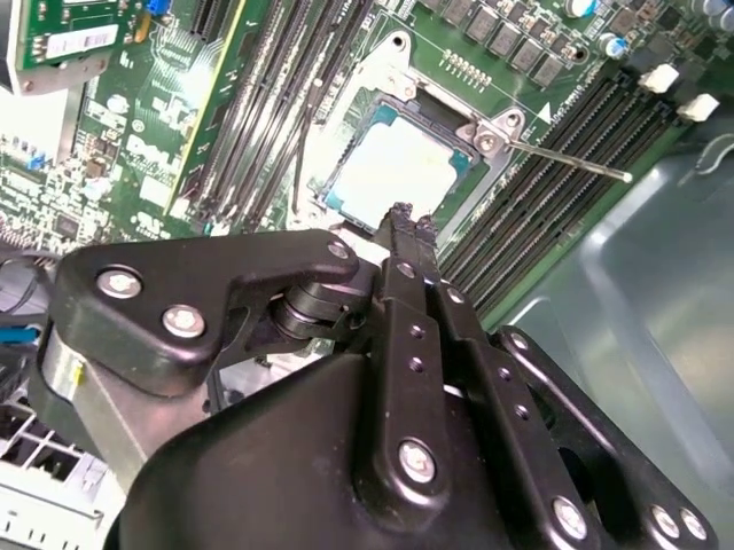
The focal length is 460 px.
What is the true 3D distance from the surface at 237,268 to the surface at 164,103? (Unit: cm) My estimate is 14.4 cm.
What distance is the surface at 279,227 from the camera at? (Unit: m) About 0.225 m.
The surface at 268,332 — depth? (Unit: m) I'd say 0.107 m.
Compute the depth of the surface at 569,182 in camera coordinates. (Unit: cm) Its depth is about 19.7 cm.
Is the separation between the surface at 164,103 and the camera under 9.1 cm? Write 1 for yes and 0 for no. 0
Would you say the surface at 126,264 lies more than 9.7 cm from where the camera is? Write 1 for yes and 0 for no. 0
